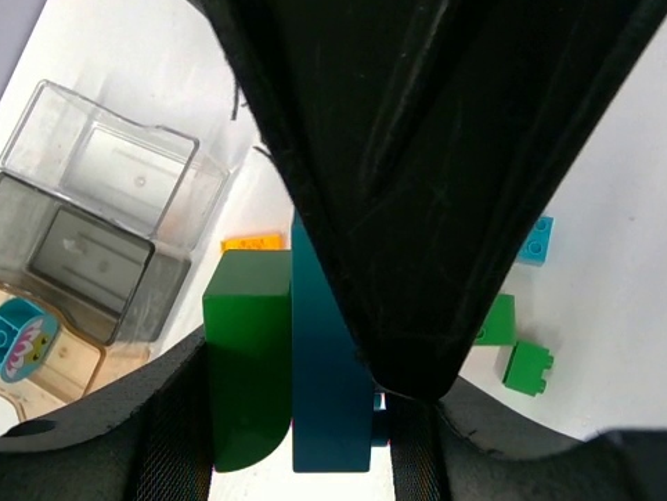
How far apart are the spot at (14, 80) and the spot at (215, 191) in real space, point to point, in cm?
26.0
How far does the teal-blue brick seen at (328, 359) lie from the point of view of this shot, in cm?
11.9
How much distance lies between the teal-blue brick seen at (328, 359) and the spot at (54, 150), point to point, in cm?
43.6
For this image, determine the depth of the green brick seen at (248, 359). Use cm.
12.0
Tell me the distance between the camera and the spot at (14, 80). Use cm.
52.5
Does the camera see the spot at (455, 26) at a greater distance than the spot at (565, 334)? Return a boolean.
False
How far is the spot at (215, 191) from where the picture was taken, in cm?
44.1
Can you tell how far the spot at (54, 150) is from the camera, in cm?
46.6
